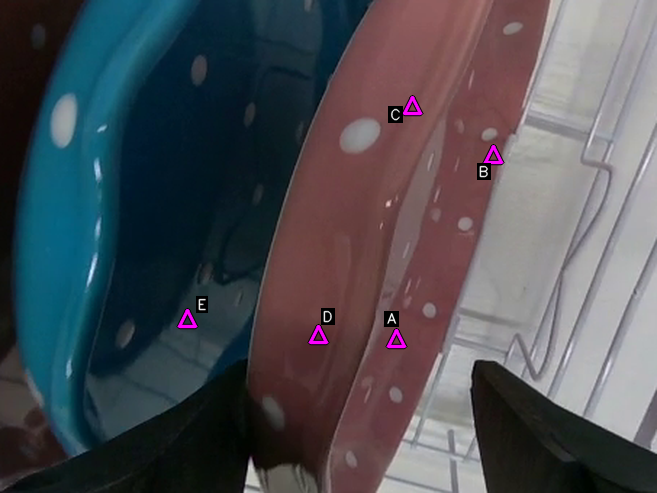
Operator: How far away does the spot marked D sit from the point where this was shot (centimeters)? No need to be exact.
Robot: Its depth is about 10 cm.
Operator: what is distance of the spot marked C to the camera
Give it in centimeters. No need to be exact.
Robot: The depth is 10 cm.
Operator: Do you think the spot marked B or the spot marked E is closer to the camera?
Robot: the spot marked E
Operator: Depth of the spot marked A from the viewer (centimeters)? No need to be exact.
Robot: Its depth is about 19 cm.
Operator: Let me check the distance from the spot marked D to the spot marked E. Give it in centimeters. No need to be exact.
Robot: About 7 cm apart.
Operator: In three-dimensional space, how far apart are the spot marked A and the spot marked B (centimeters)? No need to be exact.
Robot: ~7 cm
